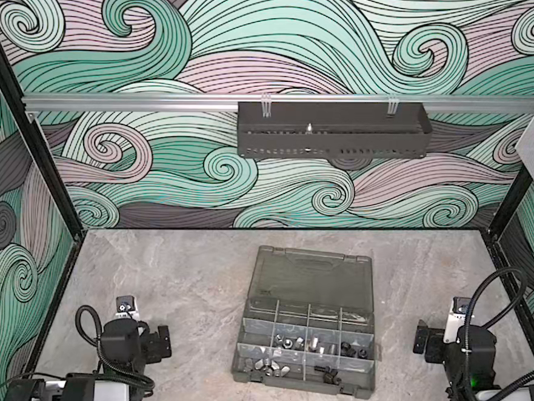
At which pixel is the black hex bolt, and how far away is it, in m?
(330, 377), 0.934 m
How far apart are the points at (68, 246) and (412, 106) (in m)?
0.969
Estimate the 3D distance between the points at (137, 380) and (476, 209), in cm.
100.6
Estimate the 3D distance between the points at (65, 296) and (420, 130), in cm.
92.1
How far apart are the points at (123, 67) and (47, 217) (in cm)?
43.8
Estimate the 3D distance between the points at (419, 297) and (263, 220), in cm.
46.9
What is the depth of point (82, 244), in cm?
121.0
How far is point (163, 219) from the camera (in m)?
1.239
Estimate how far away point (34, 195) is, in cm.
106.9
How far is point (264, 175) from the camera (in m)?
1.141
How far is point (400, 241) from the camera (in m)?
1.212
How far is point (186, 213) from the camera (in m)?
1.222
